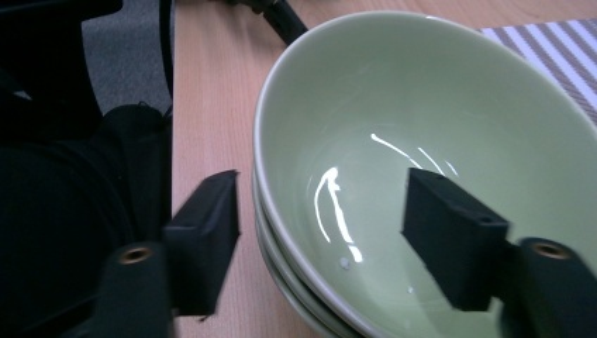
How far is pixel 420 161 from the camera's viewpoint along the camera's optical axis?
16.0cm

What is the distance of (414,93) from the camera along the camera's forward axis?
145mm

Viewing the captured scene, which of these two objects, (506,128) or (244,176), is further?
(244,176)

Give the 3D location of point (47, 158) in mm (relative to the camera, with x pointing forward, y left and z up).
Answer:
(258, 213, 9)

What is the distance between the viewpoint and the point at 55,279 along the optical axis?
19.2cm

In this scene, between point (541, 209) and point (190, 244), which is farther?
point (541, 209)

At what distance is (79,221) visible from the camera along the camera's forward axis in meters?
0.22

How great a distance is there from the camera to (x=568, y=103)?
0.11 metres

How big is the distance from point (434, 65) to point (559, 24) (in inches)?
10.80

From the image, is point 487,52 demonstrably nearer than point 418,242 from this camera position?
No

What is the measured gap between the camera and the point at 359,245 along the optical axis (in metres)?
0.16

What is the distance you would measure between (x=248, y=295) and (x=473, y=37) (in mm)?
163

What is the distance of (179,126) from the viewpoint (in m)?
0.23

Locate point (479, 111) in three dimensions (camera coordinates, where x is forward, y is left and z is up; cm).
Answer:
(13.5, -8.1, 2.5)

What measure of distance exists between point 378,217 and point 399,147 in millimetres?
40

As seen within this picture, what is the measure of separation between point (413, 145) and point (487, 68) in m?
0.05

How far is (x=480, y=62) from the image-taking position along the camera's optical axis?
4.92 inches
